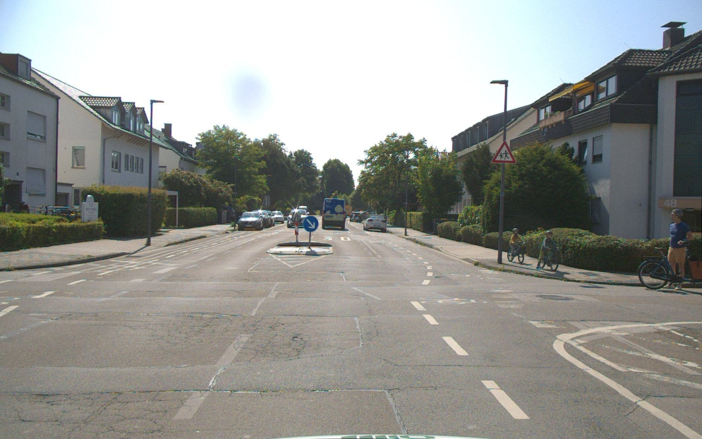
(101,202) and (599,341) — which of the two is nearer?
(599,341)

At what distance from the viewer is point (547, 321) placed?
863cm

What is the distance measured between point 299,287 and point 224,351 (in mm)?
5407

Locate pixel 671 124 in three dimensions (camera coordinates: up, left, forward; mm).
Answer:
(3837, -13872, 26064)

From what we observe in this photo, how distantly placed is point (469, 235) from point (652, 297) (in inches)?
769

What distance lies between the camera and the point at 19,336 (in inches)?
280

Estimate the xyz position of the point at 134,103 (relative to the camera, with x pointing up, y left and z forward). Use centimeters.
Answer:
(872, 1812, 4818)

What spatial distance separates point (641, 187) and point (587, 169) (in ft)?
9.72

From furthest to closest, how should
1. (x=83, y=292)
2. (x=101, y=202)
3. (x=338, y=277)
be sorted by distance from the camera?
(x=101, y=202), (x=338, y=277), (x=83, y=292)

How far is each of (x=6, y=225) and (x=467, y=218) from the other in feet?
79.3

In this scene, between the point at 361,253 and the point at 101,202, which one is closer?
the point at 361,253

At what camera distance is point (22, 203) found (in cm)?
3005

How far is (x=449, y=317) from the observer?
8.65 m

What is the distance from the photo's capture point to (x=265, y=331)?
7595 mm

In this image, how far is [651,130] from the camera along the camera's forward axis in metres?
27.1

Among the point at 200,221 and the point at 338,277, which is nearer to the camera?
the point at 338,277

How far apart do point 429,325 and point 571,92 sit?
29744 millimetres

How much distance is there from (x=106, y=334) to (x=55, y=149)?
31.8 metres

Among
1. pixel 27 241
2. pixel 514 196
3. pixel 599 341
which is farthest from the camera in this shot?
pixel 514 196

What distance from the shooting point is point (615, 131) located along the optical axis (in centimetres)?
2708

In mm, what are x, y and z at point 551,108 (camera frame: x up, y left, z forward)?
(5749, -10982, 33284)

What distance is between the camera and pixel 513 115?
50.9 m

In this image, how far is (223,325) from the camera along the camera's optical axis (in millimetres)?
7894
